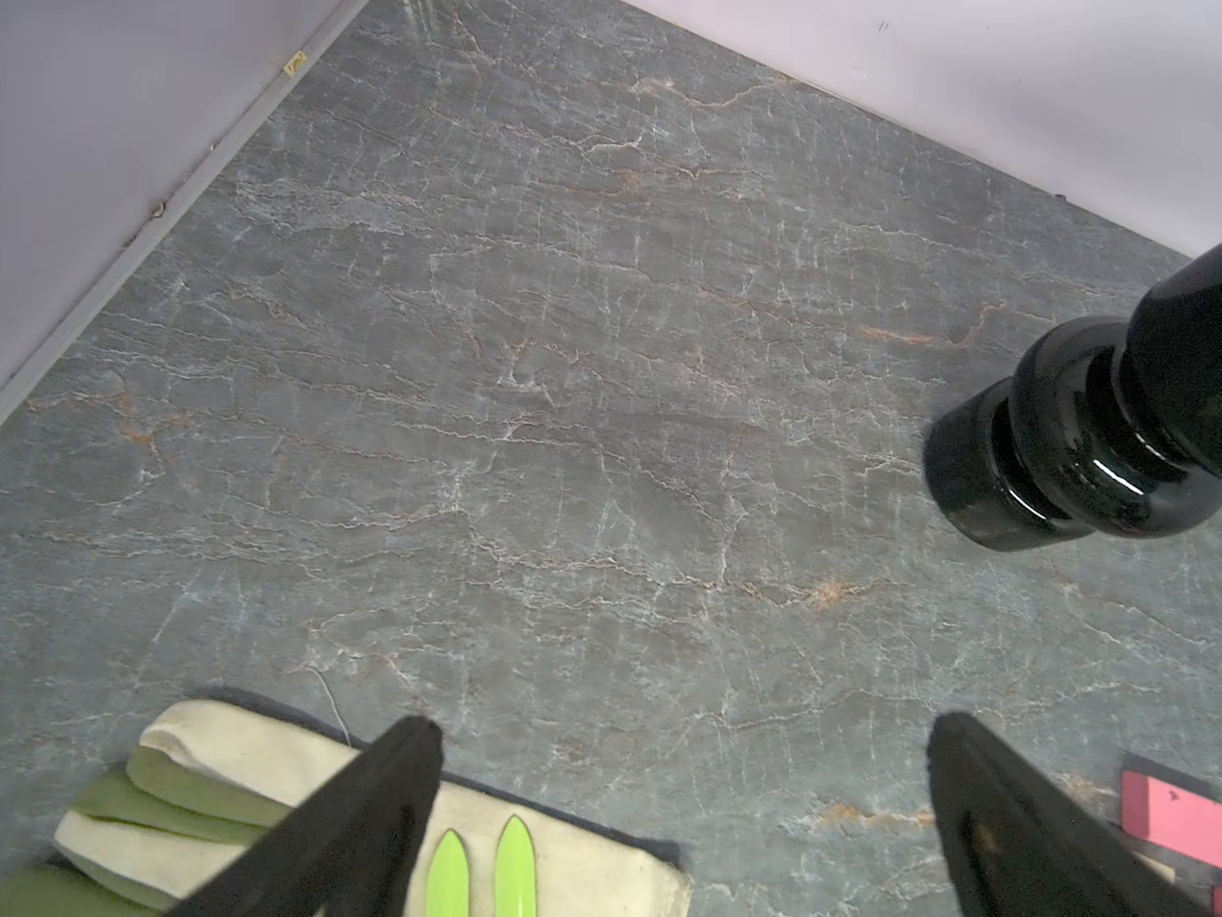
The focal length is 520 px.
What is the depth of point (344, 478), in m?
0.263
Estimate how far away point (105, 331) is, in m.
0.266
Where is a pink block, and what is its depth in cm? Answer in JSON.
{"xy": [1168, 816], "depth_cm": 26.3}
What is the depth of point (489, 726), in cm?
24.0
